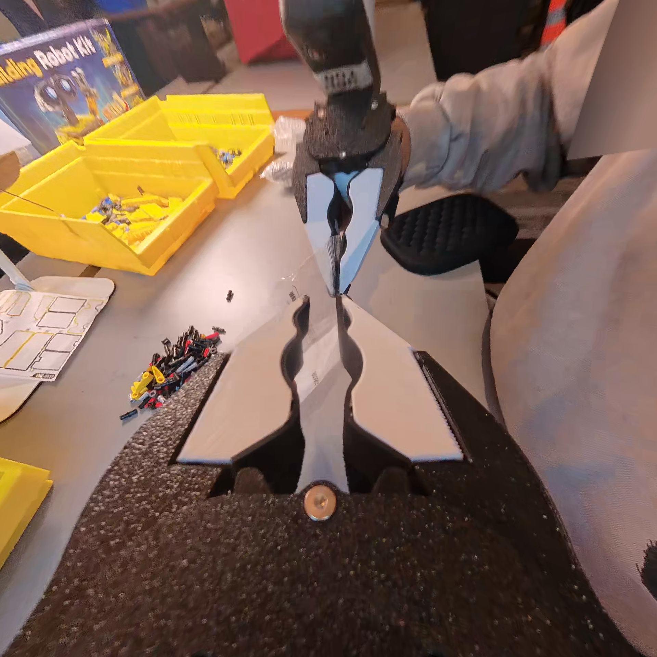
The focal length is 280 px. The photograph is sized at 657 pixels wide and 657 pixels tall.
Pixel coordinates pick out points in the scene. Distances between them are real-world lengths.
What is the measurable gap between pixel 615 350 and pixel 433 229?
26.4 cm

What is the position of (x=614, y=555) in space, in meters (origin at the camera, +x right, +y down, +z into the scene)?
(0.175, 0.139, 0.169)

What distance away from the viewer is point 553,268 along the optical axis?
0.741 feet

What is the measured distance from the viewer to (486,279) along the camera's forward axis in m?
0.437

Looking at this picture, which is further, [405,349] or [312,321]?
[312,321]

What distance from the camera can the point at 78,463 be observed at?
272 millimetres

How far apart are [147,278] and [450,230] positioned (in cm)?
45.5

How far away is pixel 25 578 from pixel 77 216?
1.897ft

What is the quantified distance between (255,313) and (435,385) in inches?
12.15

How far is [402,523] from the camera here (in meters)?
0.049

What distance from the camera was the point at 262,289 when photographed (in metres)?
0.387

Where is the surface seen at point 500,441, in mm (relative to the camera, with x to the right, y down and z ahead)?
(42, 28, 68)

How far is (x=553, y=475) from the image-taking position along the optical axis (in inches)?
7.84

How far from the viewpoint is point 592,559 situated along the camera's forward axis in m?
0.181

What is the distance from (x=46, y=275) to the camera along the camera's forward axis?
0.456 meters

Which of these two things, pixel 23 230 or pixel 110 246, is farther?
pixel 23 230

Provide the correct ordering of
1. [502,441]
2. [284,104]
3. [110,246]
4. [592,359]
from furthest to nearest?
1. [284,104]
2. [110,246]
3. [592,359]
4. [502,441]
